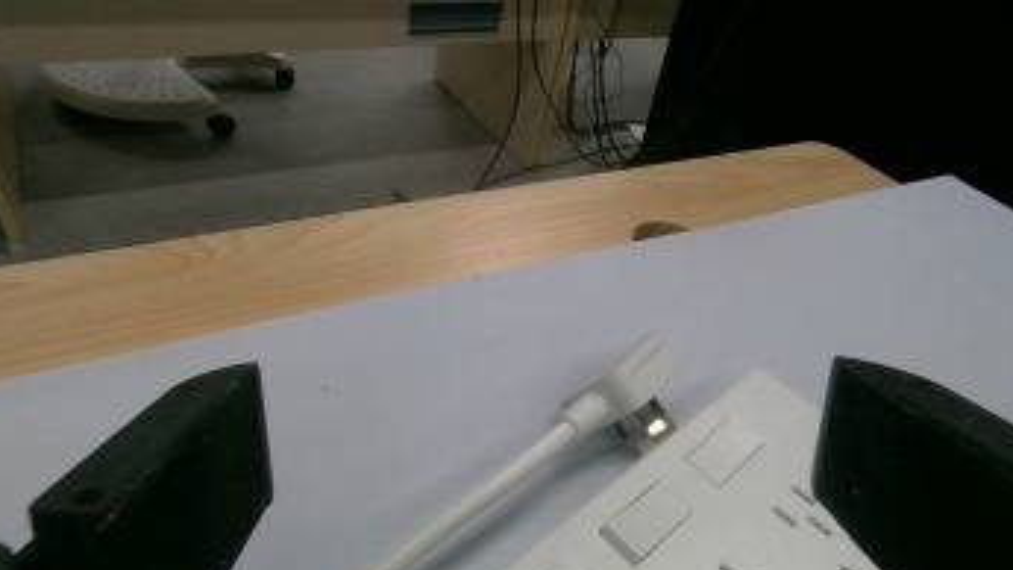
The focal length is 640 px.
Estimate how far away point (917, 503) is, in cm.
7.9
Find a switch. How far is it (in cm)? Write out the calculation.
Pixel: (647, 521)
Edge pixels: (631, 507), (664, 540)
Size in pixels = √((664 - 631)² + (540 - 507)²) = 47 px
Physical size ≈ 1.3 cm
Distance from the camera = focal length × physical size / size in pixels = 640 × 1.3 / 47 = 17.7 cm
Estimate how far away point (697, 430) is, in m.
0.218
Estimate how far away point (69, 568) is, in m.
0.061
